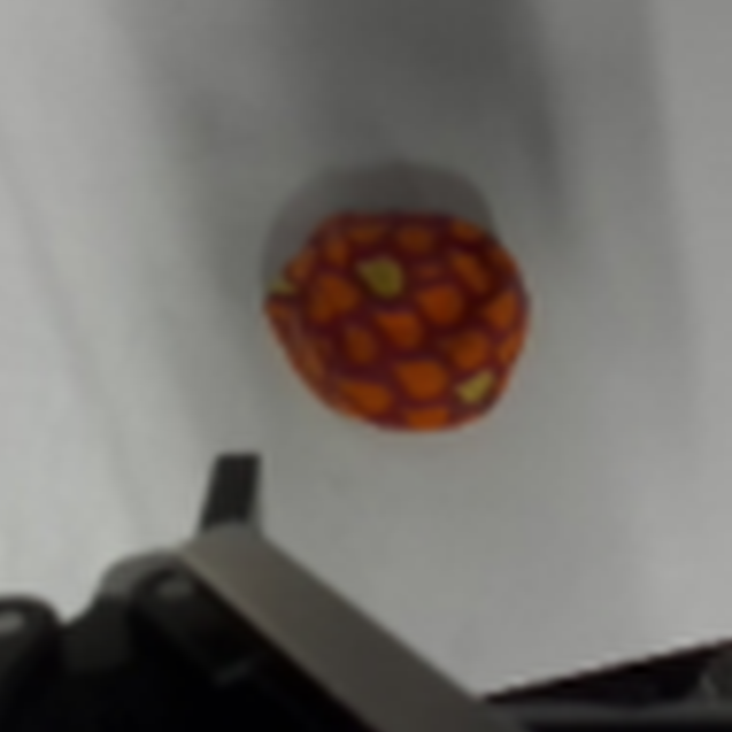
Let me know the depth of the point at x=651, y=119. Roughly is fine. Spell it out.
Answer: twenty-seven centimetres
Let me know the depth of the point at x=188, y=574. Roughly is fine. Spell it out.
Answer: eleven centimetres
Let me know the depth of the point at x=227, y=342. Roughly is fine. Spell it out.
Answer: twenty-nine centimetres
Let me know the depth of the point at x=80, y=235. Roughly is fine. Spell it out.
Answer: twenty-eight centimetres
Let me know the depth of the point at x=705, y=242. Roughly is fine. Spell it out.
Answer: twenty-eight centimetres
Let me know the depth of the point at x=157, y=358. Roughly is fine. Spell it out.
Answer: twenty-nine centimetres
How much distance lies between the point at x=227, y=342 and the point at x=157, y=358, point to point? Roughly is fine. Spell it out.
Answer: two centimetres
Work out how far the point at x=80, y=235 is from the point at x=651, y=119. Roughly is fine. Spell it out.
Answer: seventeen centimetres
